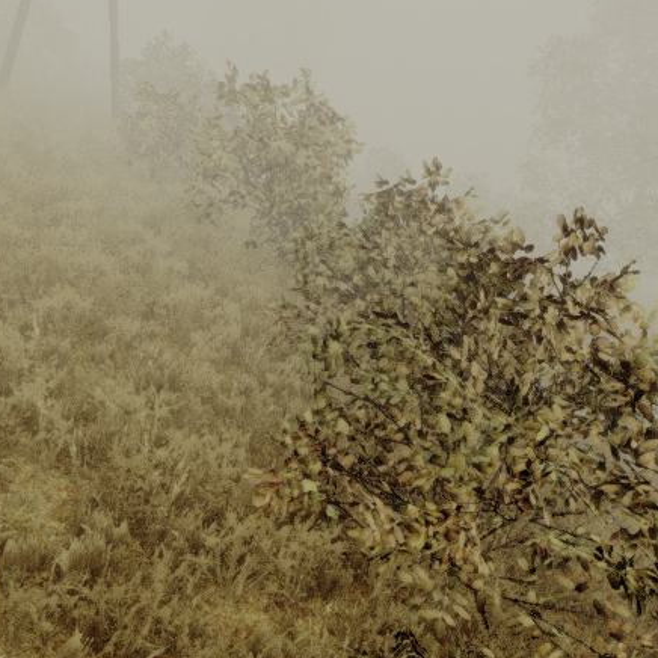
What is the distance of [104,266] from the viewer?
20.5 ft

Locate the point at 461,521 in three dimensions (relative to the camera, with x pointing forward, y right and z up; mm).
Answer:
(2728, 738, -1056)

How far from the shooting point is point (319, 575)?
12.0ft

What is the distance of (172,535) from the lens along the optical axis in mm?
3420

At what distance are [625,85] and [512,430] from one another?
90.7ft

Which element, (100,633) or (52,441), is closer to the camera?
(100,633)

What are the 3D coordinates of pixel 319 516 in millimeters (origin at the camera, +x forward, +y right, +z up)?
(3758, -66, -1405)

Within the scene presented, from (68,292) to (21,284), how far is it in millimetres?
945

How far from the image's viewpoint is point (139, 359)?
17.0ft

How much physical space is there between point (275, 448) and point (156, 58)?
60.8 feet

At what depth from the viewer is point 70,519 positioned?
3.54 meters

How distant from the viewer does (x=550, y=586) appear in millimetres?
4089

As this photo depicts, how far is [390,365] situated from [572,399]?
132 cm

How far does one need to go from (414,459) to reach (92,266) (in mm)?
4622

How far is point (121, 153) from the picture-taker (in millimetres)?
13310

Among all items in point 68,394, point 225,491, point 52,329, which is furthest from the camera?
point 52,329

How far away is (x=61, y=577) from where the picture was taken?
3117mm

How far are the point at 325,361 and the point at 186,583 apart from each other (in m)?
1.76

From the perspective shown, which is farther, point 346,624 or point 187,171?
point 187,171

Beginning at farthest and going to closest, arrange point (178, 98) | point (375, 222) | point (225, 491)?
point (178, 98), point (375, 222), point (225, 491)

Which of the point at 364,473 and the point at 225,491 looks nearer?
the point at 364,473

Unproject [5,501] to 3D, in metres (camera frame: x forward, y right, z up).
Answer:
(3.44, -2.19, -1.16)

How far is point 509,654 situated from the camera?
3.39 m
